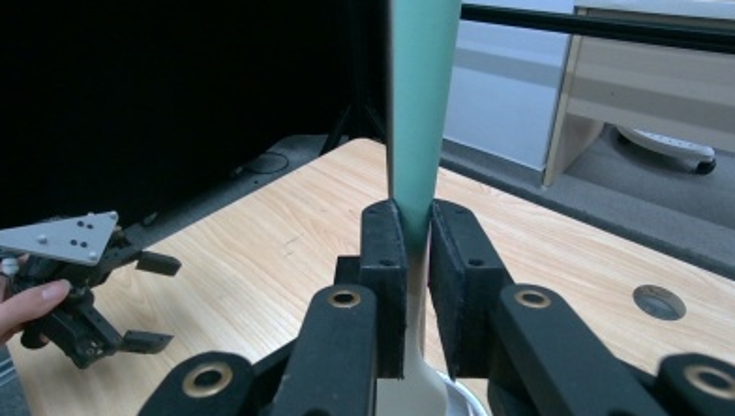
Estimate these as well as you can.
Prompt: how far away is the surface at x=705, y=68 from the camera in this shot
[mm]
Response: around 1135mm

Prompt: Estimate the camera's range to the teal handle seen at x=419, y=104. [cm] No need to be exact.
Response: around 8cm

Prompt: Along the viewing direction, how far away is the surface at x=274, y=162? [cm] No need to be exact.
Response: around 199cm

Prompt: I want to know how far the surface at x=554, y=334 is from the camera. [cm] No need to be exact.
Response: around 6cm

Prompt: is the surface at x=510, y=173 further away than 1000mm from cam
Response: yep

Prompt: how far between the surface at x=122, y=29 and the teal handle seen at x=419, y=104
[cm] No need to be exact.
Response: around 151cm

